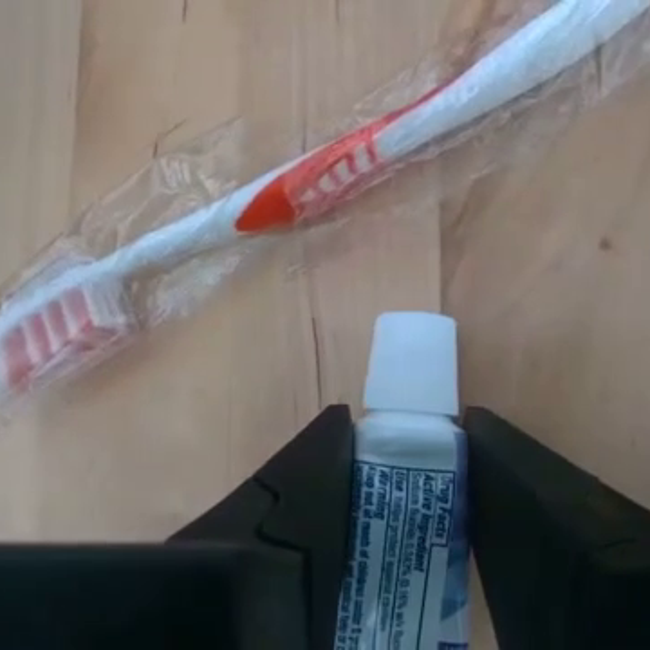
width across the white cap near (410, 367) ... 14mm
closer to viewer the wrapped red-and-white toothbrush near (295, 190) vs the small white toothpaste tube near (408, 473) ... The small white toothpaste tube
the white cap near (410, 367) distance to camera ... 91mm
